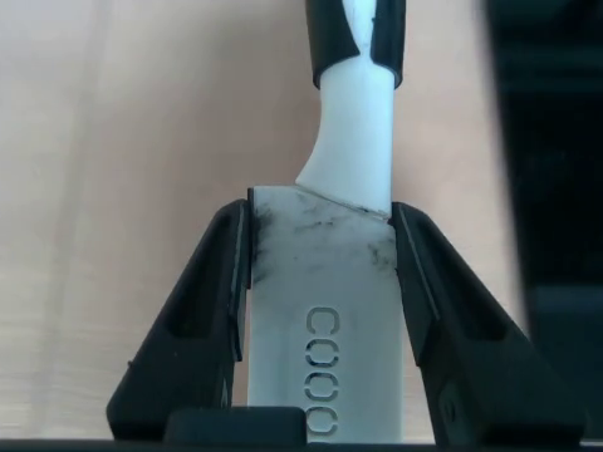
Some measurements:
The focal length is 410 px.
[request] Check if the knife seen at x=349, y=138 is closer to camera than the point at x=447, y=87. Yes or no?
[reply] Yes
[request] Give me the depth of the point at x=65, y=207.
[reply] About 19.5 cm
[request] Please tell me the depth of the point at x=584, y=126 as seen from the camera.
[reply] About 21.2 cm
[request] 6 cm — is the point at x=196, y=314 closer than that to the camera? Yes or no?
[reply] No
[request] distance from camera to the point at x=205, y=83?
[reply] About 21.8 cm
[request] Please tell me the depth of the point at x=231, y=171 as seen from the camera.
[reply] About 20.3 cm
